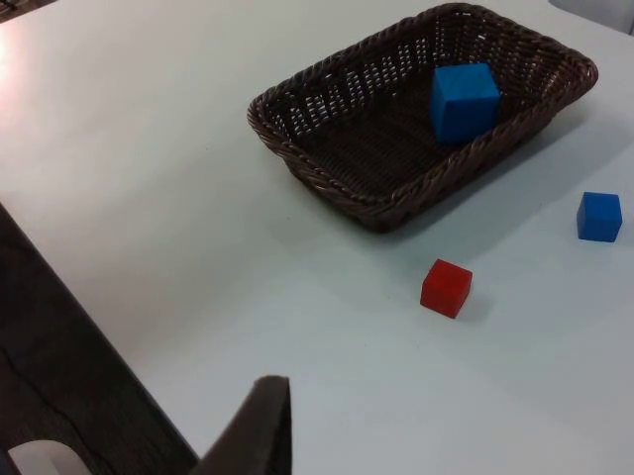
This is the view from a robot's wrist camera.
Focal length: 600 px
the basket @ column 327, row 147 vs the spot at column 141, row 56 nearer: the basket @ column 327, row 147
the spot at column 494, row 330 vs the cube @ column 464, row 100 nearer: the spot at column 494, row 330
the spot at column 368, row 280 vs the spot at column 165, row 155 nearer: the spot at column 368, row 280
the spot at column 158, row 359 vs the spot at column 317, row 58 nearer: the spot at column 158, row 359
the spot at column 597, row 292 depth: 0.478 m
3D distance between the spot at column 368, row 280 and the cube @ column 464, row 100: 0.191 m
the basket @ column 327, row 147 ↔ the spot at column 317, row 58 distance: 0.181 m
